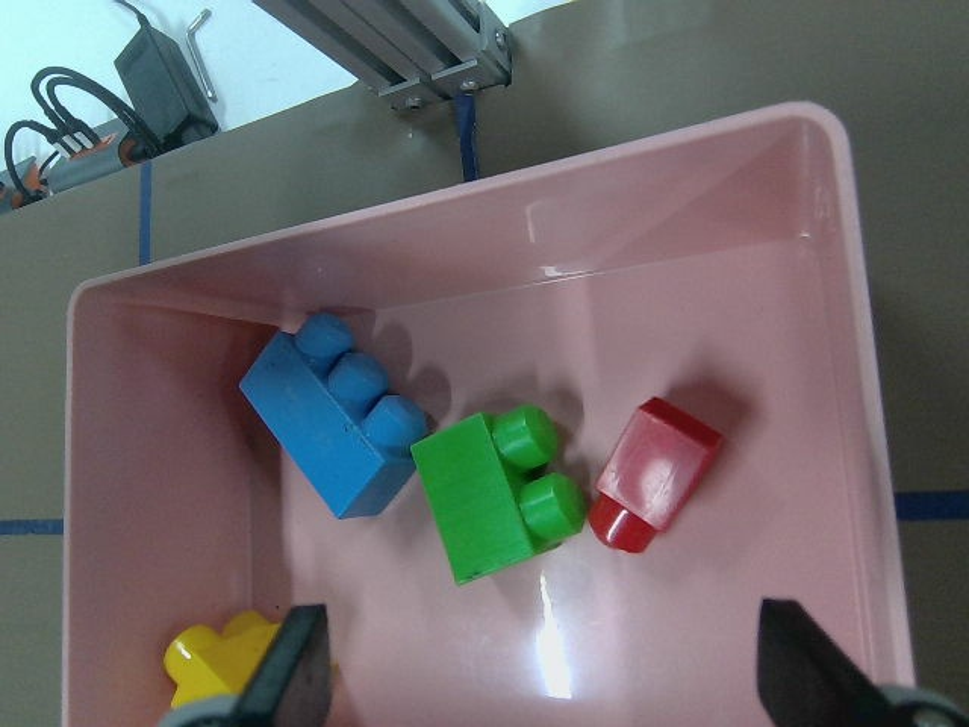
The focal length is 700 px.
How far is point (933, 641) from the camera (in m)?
0.249
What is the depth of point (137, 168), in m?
0.473
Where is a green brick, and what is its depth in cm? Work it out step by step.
Position in the image: (503, 514)
Edge pixels: (471, 417), (526, 558)
Size in the image = √((526 − 471)² + (558 − 417)²) = 151 px
Actual size ≈ 6.2 cm
Distance = focal length × actual size / size in the image = 700 × 6.2 / 151 = 28.7 cm
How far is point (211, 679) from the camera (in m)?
0.317
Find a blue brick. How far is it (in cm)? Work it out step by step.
Position in the image: (318, 393)
Edge pixels: (271, 341), (400, 488)
Size in the image = √((400 − 271)² + (488 − 341)²) = 196 px
Actual size ≈ 9.9 cm
Distance = focal length × actual size / size in the image = 700 × 9.9 / 196 = 35.4 cm
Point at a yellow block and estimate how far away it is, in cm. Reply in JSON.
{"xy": [209, 665], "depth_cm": 32.1}
